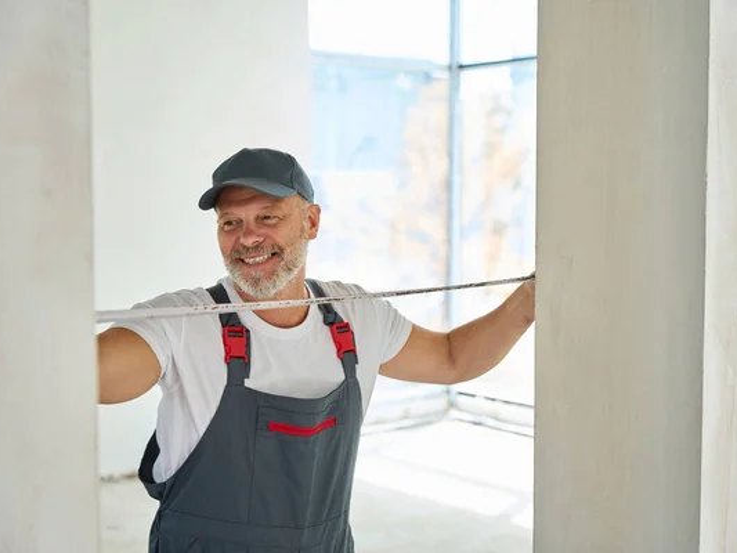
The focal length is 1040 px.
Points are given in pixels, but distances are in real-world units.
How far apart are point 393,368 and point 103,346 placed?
756mm

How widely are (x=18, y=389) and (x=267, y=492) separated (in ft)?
5.06

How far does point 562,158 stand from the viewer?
4.02 ft

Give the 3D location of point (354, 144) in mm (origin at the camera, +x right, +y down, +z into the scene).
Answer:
(-87, -827, 6498)

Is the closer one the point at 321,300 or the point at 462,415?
the point at 321,300

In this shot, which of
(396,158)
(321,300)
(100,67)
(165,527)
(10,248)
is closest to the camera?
(10,248)

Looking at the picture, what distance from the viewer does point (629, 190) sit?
3.91 ft

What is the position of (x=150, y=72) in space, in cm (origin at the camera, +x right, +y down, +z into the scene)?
(-112, -105, 535)

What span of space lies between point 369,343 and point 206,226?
11.0ft

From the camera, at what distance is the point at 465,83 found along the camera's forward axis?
693 centimetres

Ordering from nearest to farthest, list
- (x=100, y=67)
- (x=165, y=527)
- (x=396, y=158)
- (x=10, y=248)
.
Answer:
(x=10, y=248), (x=165, y=527), (x=100, y=67), (x=396, y=158)

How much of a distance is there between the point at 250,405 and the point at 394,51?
4.72 meters

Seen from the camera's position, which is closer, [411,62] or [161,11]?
[161,11]

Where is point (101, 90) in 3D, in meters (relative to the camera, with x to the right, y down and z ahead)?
(-1.33, -0.93, 5.20)

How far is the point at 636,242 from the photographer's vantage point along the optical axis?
1.19 metres

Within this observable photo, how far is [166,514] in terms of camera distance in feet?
7.45

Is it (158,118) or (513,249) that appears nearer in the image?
(158,118)

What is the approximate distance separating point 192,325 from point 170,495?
0.40 meters

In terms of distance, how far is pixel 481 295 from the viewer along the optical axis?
22.6 feet

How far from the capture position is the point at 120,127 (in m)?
5.28

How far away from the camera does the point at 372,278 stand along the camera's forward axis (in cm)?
666

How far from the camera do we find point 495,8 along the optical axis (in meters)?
6.63

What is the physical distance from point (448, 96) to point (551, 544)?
5.94 meters
